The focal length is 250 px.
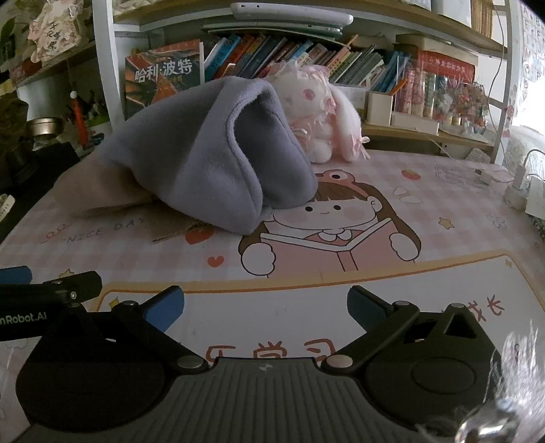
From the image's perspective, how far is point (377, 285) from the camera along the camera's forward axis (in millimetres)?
212

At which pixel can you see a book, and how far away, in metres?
(165,76), 0.379 metres

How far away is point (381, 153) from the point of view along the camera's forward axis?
450 mm

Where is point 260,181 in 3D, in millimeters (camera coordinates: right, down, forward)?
(-3, -50, 276)

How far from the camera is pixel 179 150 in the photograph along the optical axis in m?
0.22

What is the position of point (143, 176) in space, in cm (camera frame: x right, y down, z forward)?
(-13.4, -5.7, 26.0)

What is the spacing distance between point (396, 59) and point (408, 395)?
2.055 feet

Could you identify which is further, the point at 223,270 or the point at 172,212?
the point at 172,212

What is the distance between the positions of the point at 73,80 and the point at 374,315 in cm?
102.1

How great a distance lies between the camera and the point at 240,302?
0.21 metres

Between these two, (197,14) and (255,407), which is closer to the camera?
(255,407)

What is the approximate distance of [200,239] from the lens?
0.900 ft

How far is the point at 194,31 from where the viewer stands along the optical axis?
524mm

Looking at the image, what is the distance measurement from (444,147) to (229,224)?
2.813ft

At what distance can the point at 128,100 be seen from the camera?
405 millimetres

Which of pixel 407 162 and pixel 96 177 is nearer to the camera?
pixel 96 177

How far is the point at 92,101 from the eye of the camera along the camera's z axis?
0.57 m

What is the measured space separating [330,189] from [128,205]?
29.2cm
